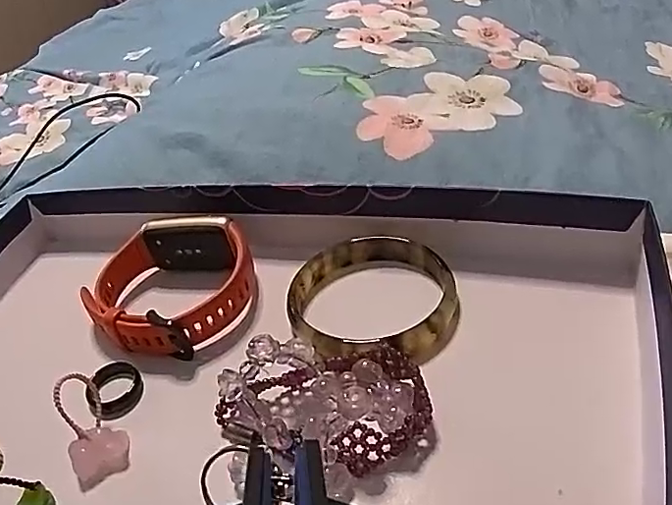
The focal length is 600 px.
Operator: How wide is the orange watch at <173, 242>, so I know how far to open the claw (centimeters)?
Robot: about 6.7 cm
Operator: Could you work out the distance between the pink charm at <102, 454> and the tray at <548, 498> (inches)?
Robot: about 5.6 in
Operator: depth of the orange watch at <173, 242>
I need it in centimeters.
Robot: about 25.6 cm
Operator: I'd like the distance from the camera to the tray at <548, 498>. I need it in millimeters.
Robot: about 152 mm
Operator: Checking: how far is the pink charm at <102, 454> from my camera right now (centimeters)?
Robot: about 19.4 cm
